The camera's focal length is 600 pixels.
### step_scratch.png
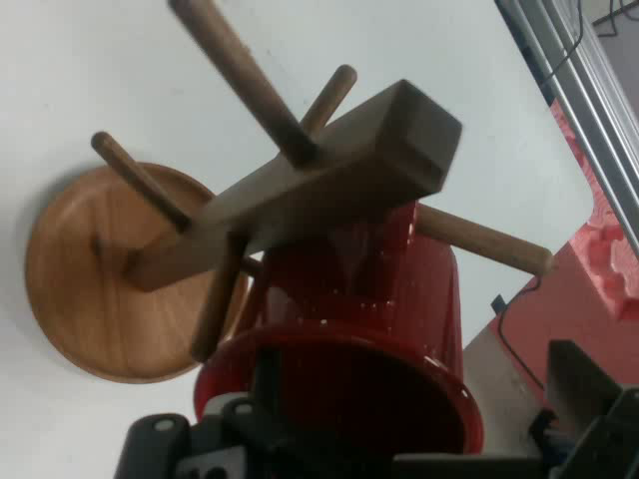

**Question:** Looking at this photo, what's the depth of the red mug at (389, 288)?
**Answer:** approximately 0.20 m

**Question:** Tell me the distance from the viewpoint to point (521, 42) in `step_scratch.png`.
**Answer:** approximately 0.89 m

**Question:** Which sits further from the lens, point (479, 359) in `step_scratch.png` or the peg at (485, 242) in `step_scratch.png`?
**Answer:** point (479, 359) in `step_scratch.png`

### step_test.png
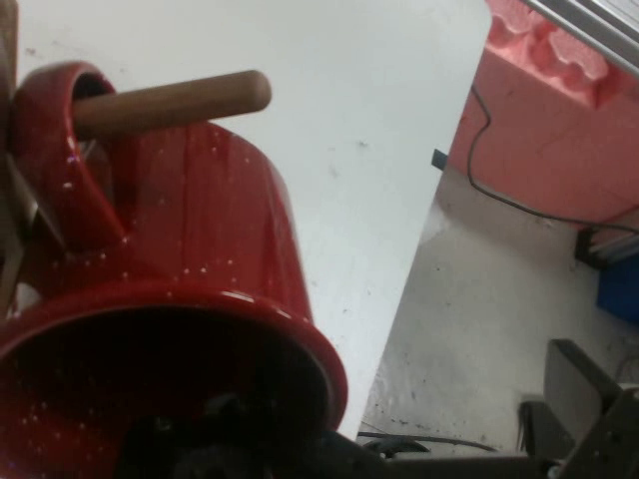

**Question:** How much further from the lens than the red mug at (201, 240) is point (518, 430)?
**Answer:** approximately 0.95 m

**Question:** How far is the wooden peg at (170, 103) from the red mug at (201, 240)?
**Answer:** approximately 0.04 m

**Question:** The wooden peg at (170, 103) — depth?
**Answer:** approximately 0.14 m

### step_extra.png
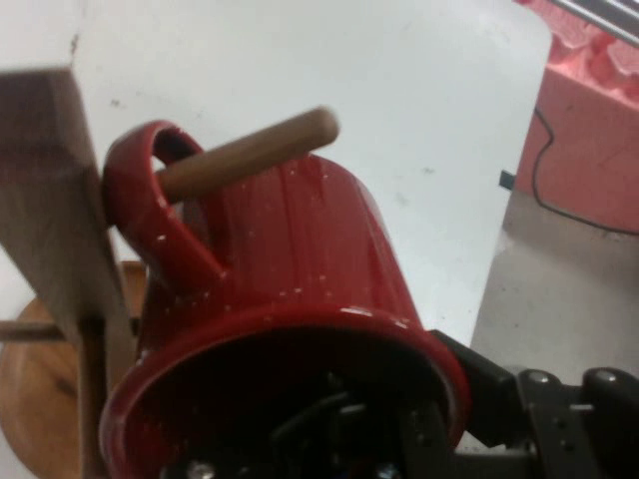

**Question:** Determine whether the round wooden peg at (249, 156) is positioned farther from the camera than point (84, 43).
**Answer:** no

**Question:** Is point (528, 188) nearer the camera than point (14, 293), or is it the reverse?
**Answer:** point (14, 293)

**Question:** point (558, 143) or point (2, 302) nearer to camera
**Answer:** point (2, 302)

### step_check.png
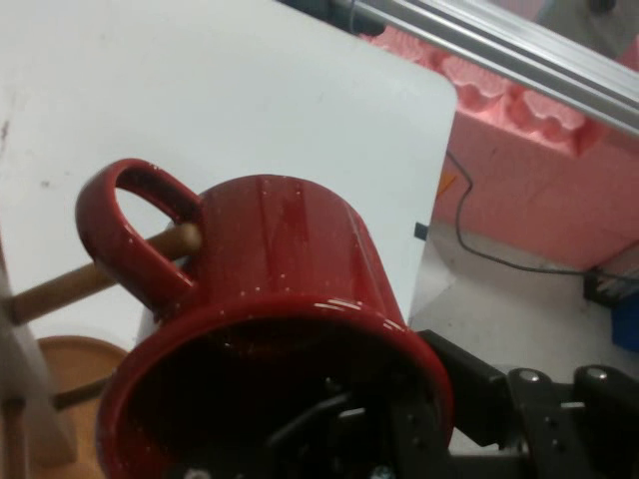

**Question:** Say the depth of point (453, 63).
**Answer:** approximately 1.02 m

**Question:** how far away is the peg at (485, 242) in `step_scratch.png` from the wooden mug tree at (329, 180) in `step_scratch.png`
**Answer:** approximately 0.06 m

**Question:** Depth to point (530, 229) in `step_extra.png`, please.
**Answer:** approximately 1.21 m

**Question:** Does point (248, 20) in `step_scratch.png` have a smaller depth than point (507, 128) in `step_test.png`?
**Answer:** yes

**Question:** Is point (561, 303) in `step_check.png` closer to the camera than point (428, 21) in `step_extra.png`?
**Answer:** no

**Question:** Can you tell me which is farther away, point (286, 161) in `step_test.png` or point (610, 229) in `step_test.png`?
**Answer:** point (610, 229) in `step_test.png`

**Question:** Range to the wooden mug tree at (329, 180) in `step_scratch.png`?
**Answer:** approximately 0.17 m

